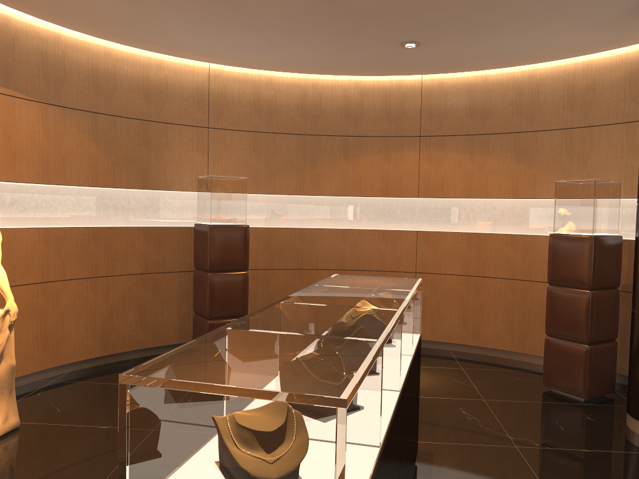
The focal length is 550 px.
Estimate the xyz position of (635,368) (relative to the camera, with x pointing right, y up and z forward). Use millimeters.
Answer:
(2451, -999, 4292)

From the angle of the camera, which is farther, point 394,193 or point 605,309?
point 394,193

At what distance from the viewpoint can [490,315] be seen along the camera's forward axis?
6.47 m

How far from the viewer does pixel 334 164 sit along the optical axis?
6.86 meters

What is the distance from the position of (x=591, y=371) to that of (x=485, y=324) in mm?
1658

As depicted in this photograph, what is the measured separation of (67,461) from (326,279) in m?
2.05

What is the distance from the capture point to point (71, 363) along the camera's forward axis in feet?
18.2

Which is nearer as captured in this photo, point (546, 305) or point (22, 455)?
point (22, 455)

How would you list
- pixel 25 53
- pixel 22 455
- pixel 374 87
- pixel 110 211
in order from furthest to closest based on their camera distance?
1. pixel 374 87
2. pixel 110 211
3. pixel 25 53
4. pixel 22 455

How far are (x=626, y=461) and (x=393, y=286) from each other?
2.13 metres

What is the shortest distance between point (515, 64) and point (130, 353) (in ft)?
17.3

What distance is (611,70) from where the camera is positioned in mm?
5548

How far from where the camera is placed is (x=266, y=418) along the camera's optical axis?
1326 mm

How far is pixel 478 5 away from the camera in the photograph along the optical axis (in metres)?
4.37

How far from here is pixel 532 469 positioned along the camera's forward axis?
11.9ft

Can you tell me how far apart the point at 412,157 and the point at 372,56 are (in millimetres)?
1419

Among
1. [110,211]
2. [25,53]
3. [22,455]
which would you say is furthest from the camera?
[110,211]

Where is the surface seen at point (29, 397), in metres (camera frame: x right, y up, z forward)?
(-2.50, -1.36, 4.76)

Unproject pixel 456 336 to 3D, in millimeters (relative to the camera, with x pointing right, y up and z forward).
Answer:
(1650, -1169, 6665)

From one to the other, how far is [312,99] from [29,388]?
172 inches

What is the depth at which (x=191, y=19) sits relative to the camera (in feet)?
15.9

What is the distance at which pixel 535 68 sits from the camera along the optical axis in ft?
20.0

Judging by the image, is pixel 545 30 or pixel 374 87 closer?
pixel 545 30
